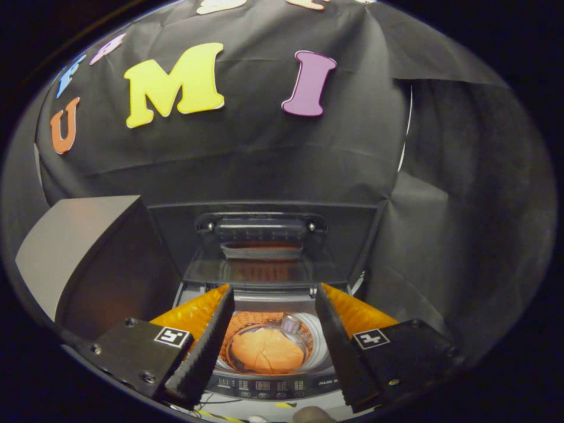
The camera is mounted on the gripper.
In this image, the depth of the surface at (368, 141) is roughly 549 mm.
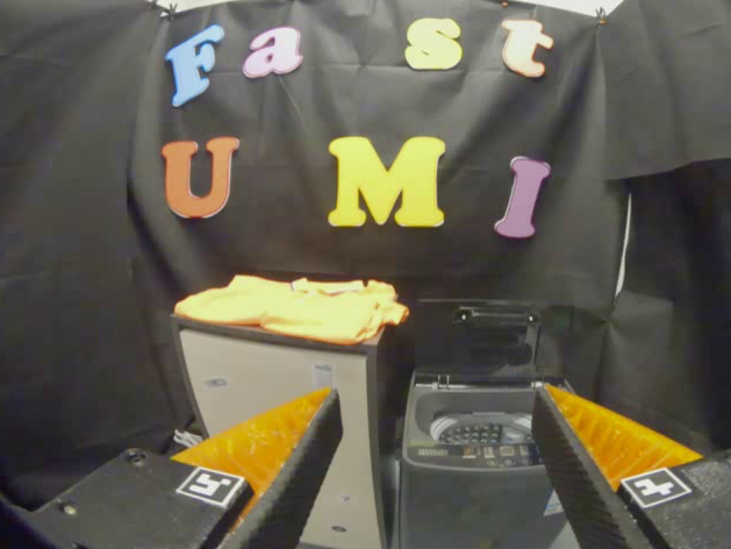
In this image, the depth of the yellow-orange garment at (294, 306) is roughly 681 mm.
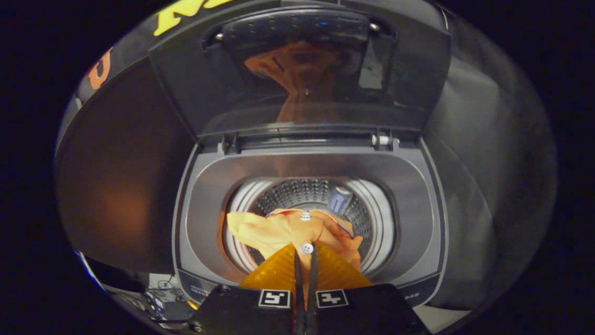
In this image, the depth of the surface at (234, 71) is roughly 168 mm.
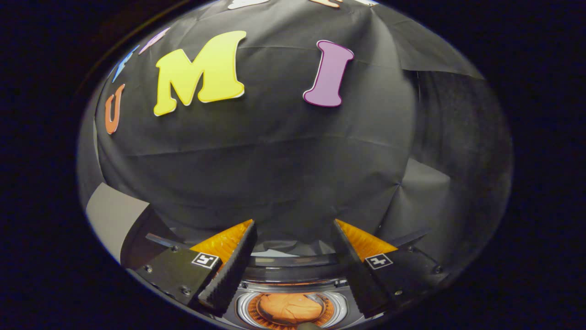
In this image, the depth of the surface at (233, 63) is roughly 295 mm.
